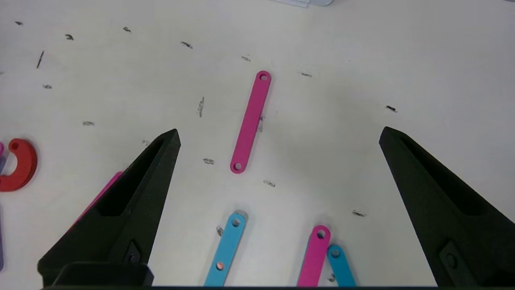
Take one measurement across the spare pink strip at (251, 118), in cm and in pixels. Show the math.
Actual span ≈ 12.9 cm
Edges: (236, 173), (265, 71)
Span in the image = sqrt((265 - 236)^2 + (173 - 71)^2) = 106 px
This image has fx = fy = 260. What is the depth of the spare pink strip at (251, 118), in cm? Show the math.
Depth = focal length * actual span / span in the image = 260 * 12.9 / 106 = 31.6 cm
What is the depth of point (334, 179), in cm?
29.8
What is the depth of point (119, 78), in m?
0.34
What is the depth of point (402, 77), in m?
0.31
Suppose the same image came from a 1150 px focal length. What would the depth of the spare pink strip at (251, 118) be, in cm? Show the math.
Depth = focal length * actual span / span in the image = 1150 * 12.9 / 106 = 140.0 cm
